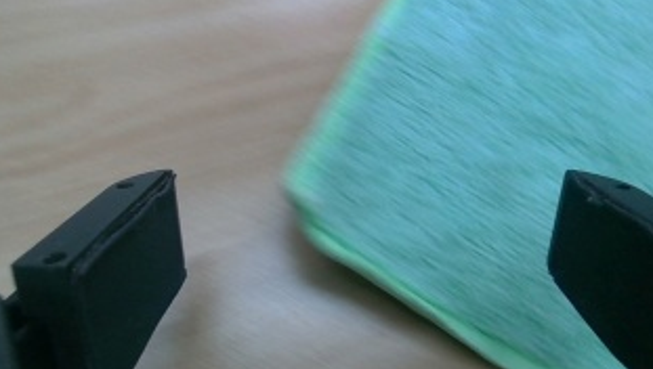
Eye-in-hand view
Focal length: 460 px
| depth excess of the spot at pixel (414, 357) over the spot at pixel (13, 317) | 46mm |
| camera range to the spot at pixel (19, 319) | 64mm |
| the spot at pixel (194, 233) depth estimate | 122mm |
| true distance the spot at pixel (229, 208) to the spot at pixel (357, 116) | 47mm |
